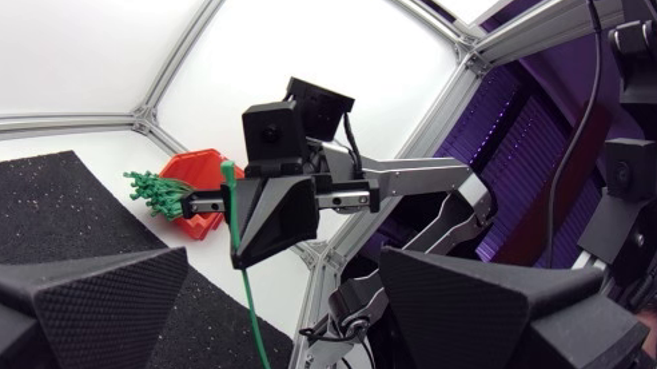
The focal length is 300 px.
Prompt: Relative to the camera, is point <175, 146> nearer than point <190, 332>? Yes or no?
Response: No.

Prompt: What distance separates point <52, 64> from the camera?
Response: ~38.8 cm.

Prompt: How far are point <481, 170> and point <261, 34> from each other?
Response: ~228.8 cm.

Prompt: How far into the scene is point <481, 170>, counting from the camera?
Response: ~243.5 cm.

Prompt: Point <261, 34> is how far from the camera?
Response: ~77.2 cm.

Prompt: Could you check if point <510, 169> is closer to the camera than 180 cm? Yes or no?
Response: No.

